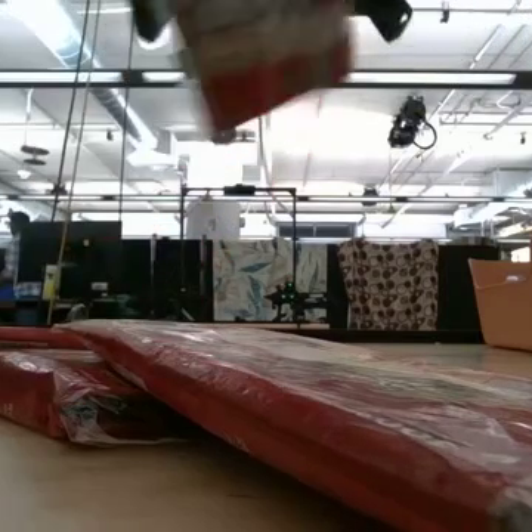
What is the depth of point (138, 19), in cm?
39.2
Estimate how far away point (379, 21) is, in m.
0.49
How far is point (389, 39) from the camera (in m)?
0.48
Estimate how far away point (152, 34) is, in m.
0.40
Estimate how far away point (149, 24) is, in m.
0.39
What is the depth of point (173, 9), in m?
0.42
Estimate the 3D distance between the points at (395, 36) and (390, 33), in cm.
1.0
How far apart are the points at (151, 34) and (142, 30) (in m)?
0.008
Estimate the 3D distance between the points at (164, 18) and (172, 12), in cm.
1.1
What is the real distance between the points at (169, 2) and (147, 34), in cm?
4.3
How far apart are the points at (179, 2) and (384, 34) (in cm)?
20.8
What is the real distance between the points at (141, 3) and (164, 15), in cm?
3.9
